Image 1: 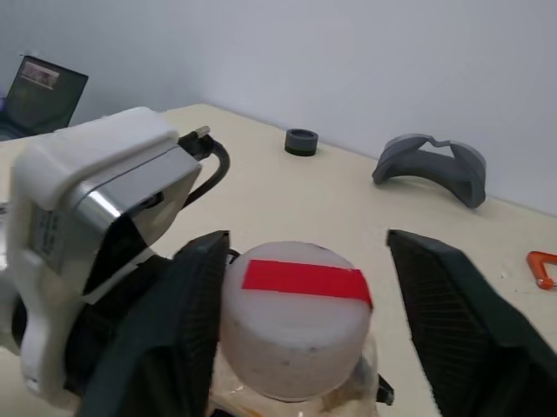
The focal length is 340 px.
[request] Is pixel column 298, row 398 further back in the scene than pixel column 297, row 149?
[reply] no
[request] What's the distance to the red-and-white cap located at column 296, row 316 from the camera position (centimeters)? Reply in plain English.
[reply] The photo places the red-and-white cap located at column 296, row 316 at a depth of 8.5 cm.
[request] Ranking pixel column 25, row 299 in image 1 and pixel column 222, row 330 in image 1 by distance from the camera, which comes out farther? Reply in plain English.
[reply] Checking pixel column 25, row 299 in image 1 against pixel column 222, row 330 in image 1, the farther from the camera turns out to be pixel column 25, row 299 in image 1.
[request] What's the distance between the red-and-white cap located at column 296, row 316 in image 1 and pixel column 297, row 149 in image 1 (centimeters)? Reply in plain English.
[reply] The 3D distance between the red-and-white cap located at column 296, row 316 in image 1 and pixel column 297, row 149 in image 1 comes to 58.6 cm.
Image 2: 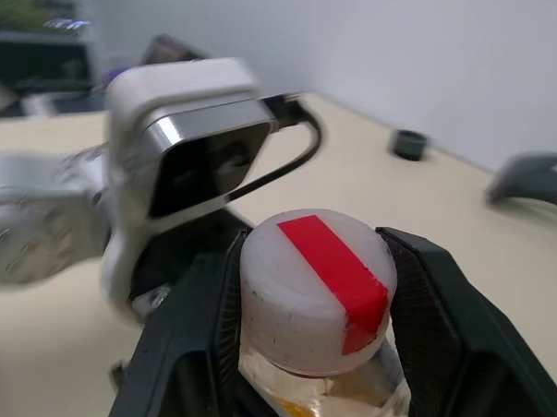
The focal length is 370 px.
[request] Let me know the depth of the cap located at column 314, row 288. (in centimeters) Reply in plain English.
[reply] The range from the camera to the cap located at column 314, row 288 is 7.6 cm.
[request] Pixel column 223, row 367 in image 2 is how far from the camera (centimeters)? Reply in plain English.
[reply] Pixel column 223, row 367 in image 2 is at a depth of 6.2 cm.
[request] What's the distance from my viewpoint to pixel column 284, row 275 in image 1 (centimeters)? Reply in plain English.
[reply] The scene depth at pixel column 284, row 275 in image 1 is 9.5 cm.
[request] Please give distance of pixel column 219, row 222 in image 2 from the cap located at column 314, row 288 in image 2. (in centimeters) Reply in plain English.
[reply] The straight-line distance between pixel column 219, row 222 in image 2 and the cap located at column 314, row 288 in image 2 is 9.8 cm.
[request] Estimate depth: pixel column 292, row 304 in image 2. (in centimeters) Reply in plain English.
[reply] The range from the camera to pixel column 292, row 304 in image 2 is 7.4 cm.
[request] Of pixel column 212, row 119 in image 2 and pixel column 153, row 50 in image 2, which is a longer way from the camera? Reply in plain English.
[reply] Of pixel column 212, row 119 in image 2 and pixel column 153, row 50 in image 2, the one with the larger depth is pixel column 153, row 50 in image 2.
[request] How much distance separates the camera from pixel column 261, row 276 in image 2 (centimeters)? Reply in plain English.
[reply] The range from the camera to pixel column 261, row 276 in image 2 is 8.0 cm.
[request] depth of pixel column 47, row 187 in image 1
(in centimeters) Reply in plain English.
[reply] Pixel column 47, row 187 in image 1 appears at a camera distance of 8.6 cm.
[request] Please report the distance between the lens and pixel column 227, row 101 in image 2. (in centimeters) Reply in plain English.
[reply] From where the picture was taken, pixel column 227, row 101 in image 2 is about 11.9 cm away.
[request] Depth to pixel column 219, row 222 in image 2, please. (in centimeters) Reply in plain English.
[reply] From the lens, pixel column 219, row 222 in image 2 is about 16.8 cm away.
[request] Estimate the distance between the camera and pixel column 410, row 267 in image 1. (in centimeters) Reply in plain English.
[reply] The depth of pixel column 410, row 267 in image 1 is 8.9 cm.
